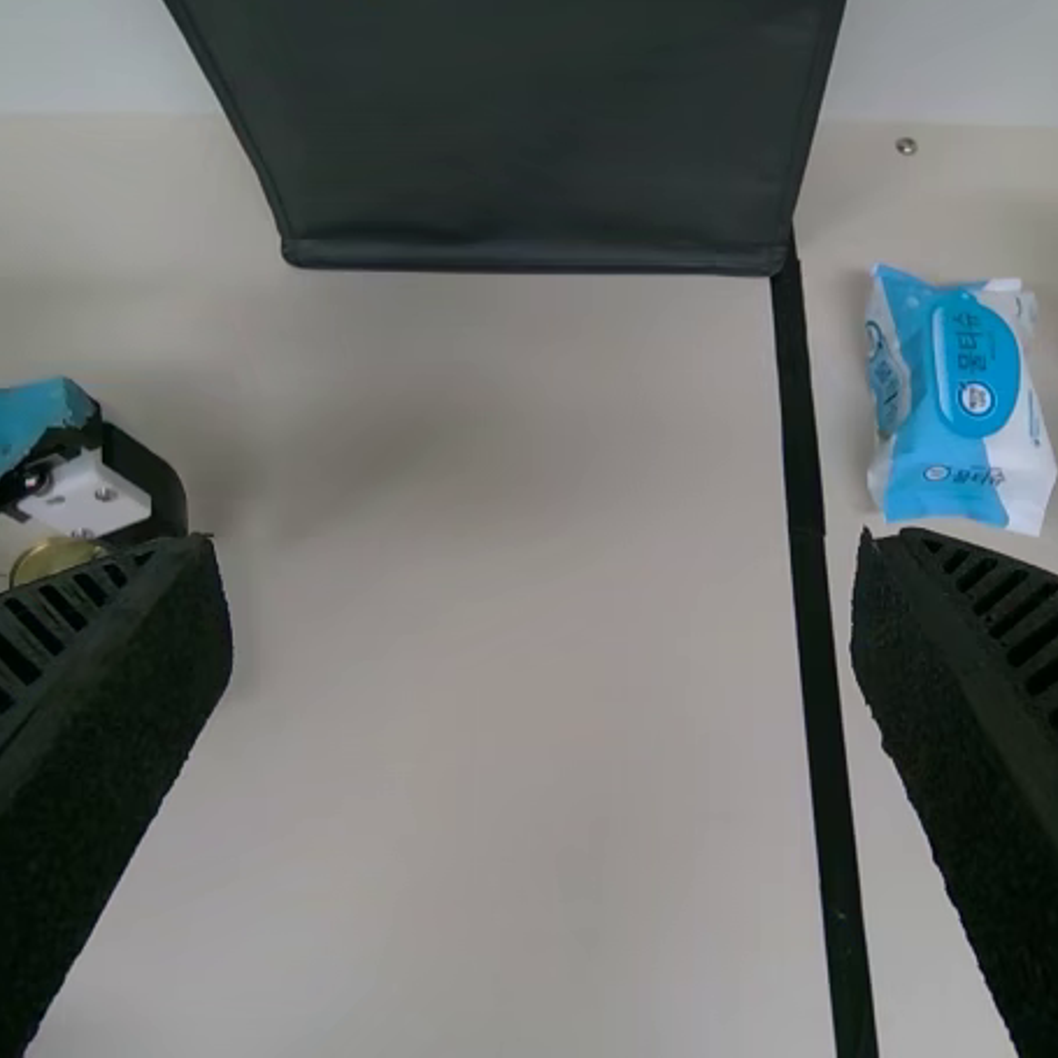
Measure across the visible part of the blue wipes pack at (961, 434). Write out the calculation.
Physical span ≈ 11.9 cm
Opposite edges: (959, 285), (963, 516)
Span in the image = √((963 − 959)² + (516 − 285)²) = 231 px
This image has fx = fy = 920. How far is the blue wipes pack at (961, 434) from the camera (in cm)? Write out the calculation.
Distance from the camera = focal length × physical span / span in the image = 920 × 11.9 / 231 = 47.4 cm
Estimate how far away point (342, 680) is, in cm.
43.7
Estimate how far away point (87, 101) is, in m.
0.583
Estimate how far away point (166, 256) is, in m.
0.542
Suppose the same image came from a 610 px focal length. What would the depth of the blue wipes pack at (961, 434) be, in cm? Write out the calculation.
Distance from the camera = focal length × physical span / span in the image = 610 × 11.9 / 231 = 31.4 cm
